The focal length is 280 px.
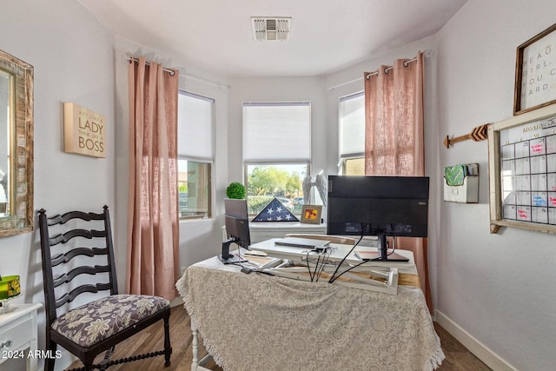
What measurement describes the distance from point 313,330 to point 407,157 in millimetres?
1951

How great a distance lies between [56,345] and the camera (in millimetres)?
1710

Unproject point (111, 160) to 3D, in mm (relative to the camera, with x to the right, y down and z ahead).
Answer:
(-1532, -232, 2586)

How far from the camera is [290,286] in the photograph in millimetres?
1573

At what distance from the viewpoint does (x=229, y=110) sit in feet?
11.7

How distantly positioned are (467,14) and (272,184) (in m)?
2.50

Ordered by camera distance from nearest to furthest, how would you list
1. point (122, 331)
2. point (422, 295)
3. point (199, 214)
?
point (422, 295), point (122, 331), point (199, 214)

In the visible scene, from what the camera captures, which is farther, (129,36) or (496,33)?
(129,36)

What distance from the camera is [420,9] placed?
7.43 ft

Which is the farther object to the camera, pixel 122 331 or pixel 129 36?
pixel 129 36

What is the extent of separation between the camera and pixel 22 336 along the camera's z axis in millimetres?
1361

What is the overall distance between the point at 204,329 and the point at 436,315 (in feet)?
7.09

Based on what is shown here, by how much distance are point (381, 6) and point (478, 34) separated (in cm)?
74

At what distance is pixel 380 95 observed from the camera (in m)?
2.88

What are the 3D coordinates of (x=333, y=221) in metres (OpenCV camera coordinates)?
(0.32, 0.21, 1.60)

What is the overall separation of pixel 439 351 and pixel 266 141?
9.29 ft

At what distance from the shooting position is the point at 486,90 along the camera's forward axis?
203 centimetres

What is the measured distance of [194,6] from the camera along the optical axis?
2191 mm

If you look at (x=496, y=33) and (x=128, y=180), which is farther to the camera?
(x=128, y=180)

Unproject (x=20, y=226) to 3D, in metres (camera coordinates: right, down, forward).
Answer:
(-1.49, 0.24, 1.62)

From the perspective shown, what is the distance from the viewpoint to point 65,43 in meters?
2.04

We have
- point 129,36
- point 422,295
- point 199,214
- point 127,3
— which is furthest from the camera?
point 199,214

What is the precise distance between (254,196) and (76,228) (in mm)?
1967
